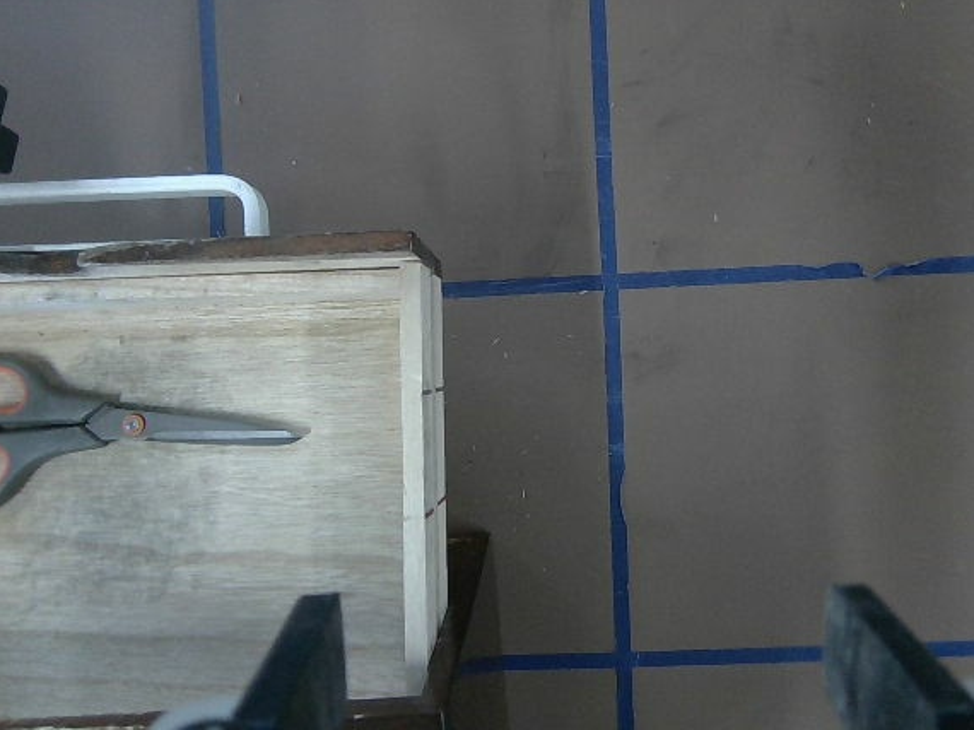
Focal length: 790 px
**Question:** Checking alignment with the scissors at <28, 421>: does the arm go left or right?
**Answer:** Looks like left.

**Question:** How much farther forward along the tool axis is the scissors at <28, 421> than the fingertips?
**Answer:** About 217 mm.

